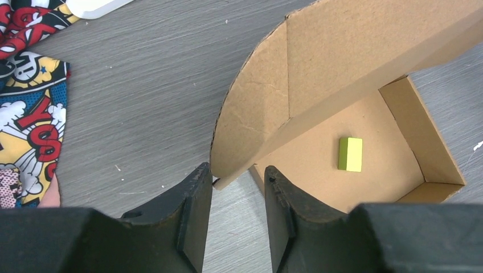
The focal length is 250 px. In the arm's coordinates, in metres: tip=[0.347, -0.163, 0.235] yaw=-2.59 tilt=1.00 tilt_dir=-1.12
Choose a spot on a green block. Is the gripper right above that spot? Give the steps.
Green block: at (351, 143)
Where the gripper would land: (237, 167)
Offset right in the picture ≈ 0.199 m
Offset up in the picture ≈ 0.036 m
Picture right, in the arm's axes = (cos(yaw), sin(yaw)) = (cos(-2.59), sin(-2.59)) = (-0.852, -0.524)
Picture up, in the arm's axes = (-sin(yaw), cos(yaw)) = (0.524, -0.852)
Move = offset right * picture right + offset up * picture up = 0.199 * (-0.852, -0.524) + 0.036 * (0.524, -0.852) = (-0.151, -0.135) m
Goal = tip + move = (0.347, -0.163) + (-0.151, -0.135) = (0.196, -0.298) m
Distance to move = sqrt((-0.151)^2 + (-0.135)^2) = 0.203 m
Lined up (within 0.02 m)? 0.203 >= 0.02, so no
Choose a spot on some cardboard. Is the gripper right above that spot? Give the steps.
Cardboard: at (346, 45)
Where the gripper would land: (237, 167)
Offset right in the picture ≈ 0.047 m
Offset up in the picture ≈ 0.057 m
Picture right, in the arm's axes = (cos(yaw), sin(yaw)) = (cos(-2.59), sin(-2.59)) = (-0.852, -0.524)
Picture up, in the arm's axes = (-sin(yaw), cos(yaw)) = (0.524, -0.852)
Move = offset right * picture right + offset up * picture up = 0.047 * (-0.852, -0.524) + 0.057 * (0.524, -0.852) = (-0.010, -0.073) m
Goal = tip + move = (0.347, -0.163) + (-0.010, -0.073) = (0.337, -0.236) m
Distance to move = sqrt((-0.010)^2 + (-0.073)^2) = 0.074 m
Lined up (within 0.02 m)? 0.074 >= 0.02, so no
